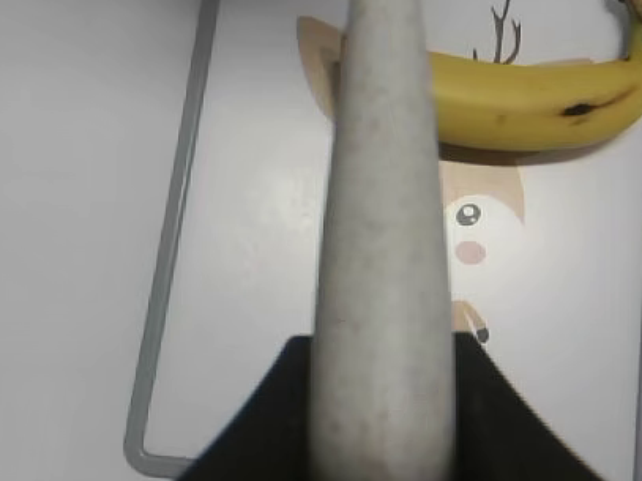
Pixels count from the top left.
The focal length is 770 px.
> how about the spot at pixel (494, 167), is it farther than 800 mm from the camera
Nope.
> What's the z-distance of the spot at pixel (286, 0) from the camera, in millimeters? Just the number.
364
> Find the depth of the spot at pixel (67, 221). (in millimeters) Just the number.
354
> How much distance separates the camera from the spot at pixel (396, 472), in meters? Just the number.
0.088
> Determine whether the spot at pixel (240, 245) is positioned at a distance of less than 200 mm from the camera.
Nope.
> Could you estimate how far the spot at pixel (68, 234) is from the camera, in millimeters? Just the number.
353
